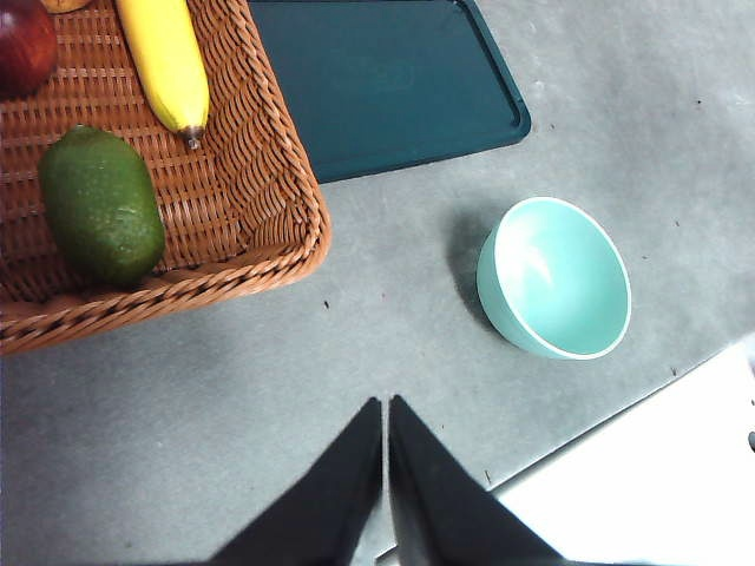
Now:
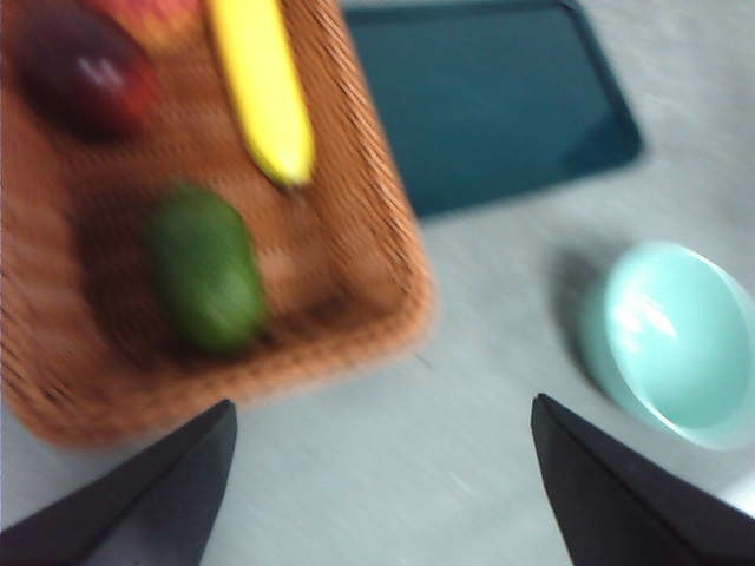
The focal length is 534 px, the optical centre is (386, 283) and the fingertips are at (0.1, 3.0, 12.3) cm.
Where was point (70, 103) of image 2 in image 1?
out of view
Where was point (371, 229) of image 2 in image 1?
[268, 170]
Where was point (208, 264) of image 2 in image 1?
[105, 196]
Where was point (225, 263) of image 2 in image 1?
[123, 196]
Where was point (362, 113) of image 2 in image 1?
[259, 66]
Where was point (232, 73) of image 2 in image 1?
[134, 28]
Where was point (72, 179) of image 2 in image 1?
out of view
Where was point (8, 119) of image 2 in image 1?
out of view
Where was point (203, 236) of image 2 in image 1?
[101, 170]
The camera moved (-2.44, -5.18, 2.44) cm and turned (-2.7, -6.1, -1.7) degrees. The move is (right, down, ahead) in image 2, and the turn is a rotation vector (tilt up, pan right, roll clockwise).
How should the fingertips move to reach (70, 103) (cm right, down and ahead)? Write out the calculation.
Match in image 1: out of view, so can't triangulate
Depth by eye: about 25.7 cm
Right of the camera = (x - centre x) * depth / focal length = (70 - 386) * 25.7 / 534 = -15.2 cm
Down from the camera = (y - centre y) * depth / focal length = (103 - 283) * 25.7 / 534 = -8.7 cm
Offset = (right, down, depth) - fingertips = (-15.2, -8.7, 25.7) - (0.1, 3.0, 12.3) = (-15.3, -11.7, 13.4) cm
Is that point where the fingertips would close? no
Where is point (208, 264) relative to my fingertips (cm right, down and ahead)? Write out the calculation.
Match in image 1: (105, 196)
Lens distortion: small
Without the rotation = (105, 196) rotated by (2.7, 6.1, 1.7) degrees = (175, 168)
Shift in y = 168 - 264 = -96 px
Pixels from centre = 168 - 283 = -115 px
Depth = (focal length * move down - pixels from centre * move ahead) / shift = (534 * (-5.18) - (-115) * 2.44) / (-96) = (-2766.12 - (-280.6)) / (-96) = -2485.52 / (-96) = 25.9 cm
Right of the camera = (x - centre x) * depth / focal length = (208 - 386) * 25.9 / 534 = -8.6 cm
Down from the camera = (y - centre y) * depth / focal length = (264 - 283) * 25.9 / 534 = -0.9 cm
Offset = (right, down, depth) - fingertips = (-8.6, -0.9, 25.9) - (0.1, 3.0, 12.3) = (-8.7, -3.9, 13.6) cm
Is that point where the fingertips would close? no
